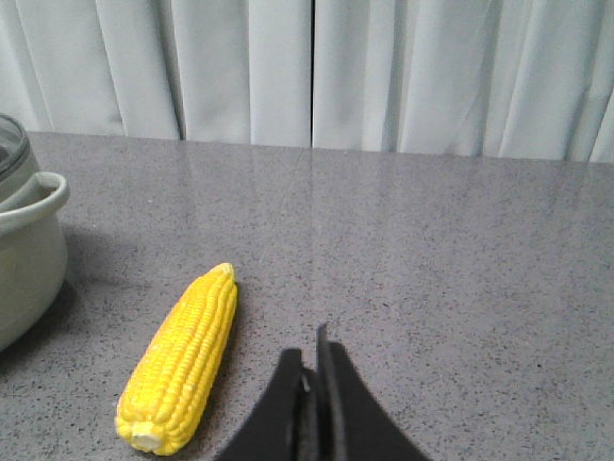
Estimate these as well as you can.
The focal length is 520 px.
Prompt: Does the corn stretch wider than 3.9 inches? Answer in JSON.
Response: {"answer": false}

Prompt: I need to know which of the pot and the corn is farther from the camera. Answer in JSON.
Response: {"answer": "pot"}

